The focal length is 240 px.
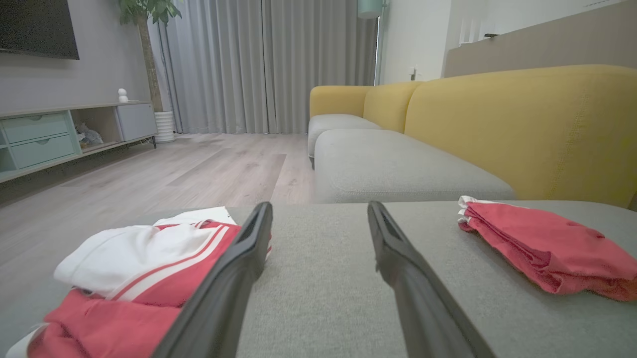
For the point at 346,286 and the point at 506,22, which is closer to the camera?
the point at 346,286

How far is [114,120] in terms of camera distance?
207.8 centimetres

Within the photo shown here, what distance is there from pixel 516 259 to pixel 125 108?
112.03 inches

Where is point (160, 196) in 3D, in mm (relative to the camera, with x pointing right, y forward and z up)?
(-942, 1431, -38)

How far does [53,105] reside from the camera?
1.811m

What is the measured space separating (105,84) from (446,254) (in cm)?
322.8

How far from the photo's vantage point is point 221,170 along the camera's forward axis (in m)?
1.921

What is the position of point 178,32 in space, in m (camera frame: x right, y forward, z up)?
(-1.878, 3.154, 2.115)

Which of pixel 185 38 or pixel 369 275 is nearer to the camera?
pixel 369 275

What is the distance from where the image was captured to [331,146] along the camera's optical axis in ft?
3.615

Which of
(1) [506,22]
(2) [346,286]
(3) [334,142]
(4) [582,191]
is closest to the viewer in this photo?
(2) [346,286]

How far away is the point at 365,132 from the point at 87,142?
226.1 centimetres

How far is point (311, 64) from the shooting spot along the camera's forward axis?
339.4cm

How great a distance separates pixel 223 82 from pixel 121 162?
1.860 m

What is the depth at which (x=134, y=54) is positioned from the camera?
268.8 centimetres

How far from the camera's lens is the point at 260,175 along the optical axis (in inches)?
70.67

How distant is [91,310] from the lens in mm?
179

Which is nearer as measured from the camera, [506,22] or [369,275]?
[369,275]

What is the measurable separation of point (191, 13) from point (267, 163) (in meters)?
2.619

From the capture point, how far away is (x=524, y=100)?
28.48 inches

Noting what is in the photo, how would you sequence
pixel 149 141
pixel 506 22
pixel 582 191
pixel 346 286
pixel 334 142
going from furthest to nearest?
1. pixel 149 141
2. pixel 506 22
3. pixel 334 142
4. pixel 582 191
5. pixel 346 286

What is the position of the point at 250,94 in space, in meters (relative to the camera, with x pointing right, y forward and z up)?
(-0.984, 3.476, 1.373)

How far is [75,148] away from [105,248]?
7.062 feet
